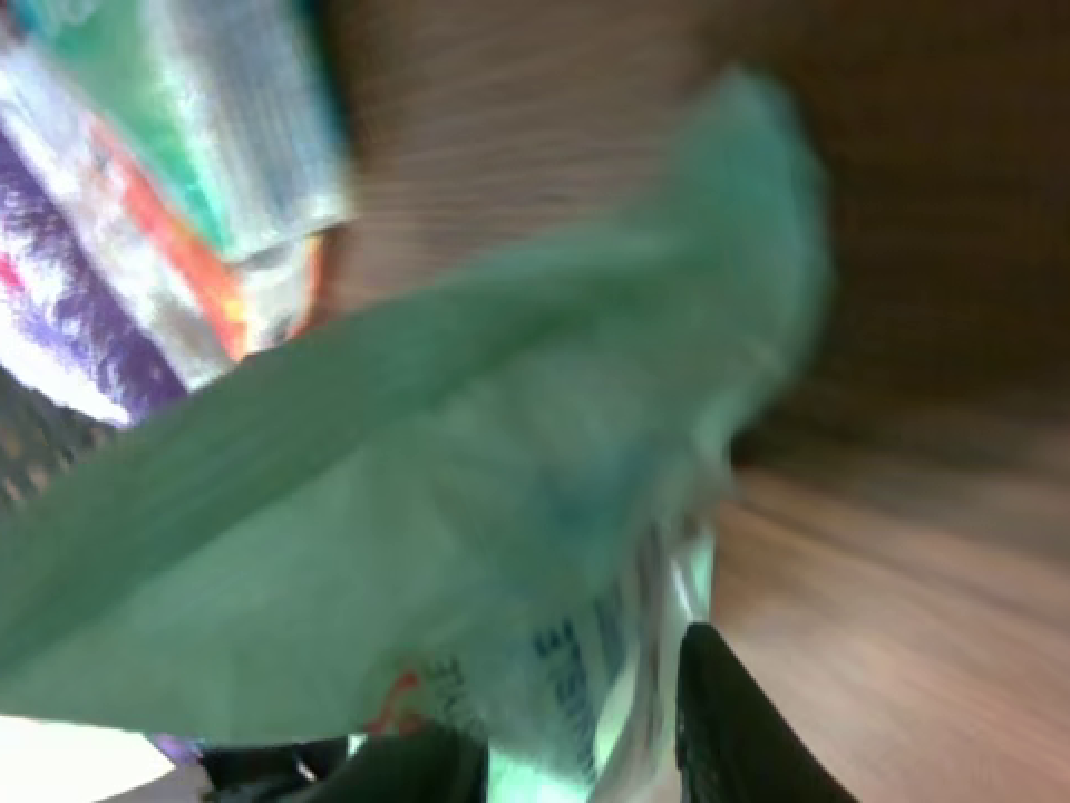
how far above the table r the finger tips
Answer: approximately 3.4 centimetres
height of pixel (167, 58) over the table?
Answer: approximately 2.8 centimetres
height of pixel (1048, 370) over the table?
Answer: approximately 0.0 centimetres
